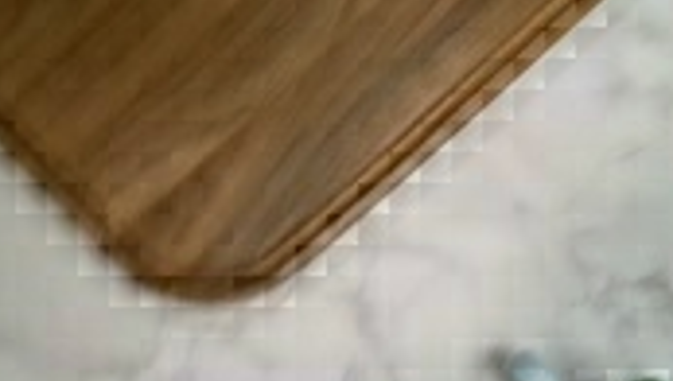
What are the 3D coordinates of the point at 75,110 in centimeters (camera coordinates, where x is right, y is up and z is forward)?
(-11.2, 3.4, 51.0)

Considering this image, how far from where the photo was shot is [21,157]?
514mm

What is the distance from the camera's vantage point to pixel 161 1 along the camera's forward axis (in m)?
0.510

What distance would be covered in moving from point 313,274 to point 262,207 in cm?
4.0

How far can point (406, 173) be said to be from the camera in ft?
1.705

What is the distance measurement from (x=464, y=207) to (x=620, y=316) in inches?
3.32

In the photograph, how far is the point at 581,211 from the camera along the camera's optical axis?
1.763ft

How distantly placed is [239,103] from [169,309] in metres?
0.097

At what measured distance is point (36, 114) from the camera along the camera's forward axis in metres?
0.509

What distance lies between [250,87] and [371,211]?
77 mm

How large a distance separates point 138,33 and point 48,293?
0.401 ft

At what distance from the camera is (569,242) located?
0.538 m

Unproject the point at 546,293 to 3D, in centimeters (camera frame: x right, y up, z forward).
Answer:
(9.3, -4.6, 53.8)

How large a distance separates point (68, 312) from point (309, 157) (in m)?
0.128

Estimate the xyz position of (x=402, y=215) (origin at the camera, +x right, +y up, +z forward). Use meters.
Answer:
(0.029, -0.011, 0.533)

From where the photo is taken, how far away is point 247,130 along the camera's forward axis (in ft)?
1.686

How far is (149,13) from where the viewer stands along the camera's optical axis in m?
0.510

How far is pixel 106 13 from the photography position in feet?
1.669
